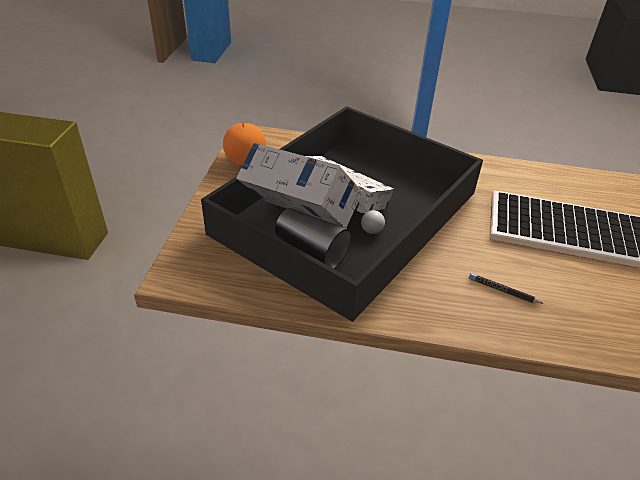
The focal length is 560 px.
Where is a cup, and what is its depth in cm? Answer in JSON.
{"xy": [314, 236], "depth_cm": 84.2}
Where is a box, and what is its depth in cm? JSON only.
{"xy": [300, 183], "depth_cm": 81.7}
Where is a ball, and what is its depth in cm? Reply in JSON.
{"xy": [373, 222], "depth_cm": 91.8}
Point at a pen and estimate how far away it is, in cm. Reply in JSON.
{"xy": [504, 288], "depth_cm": 85.2}
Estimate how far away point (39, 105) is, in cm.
281.3
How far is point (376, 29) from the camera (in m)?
3.72
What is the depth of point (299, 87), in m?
3.06
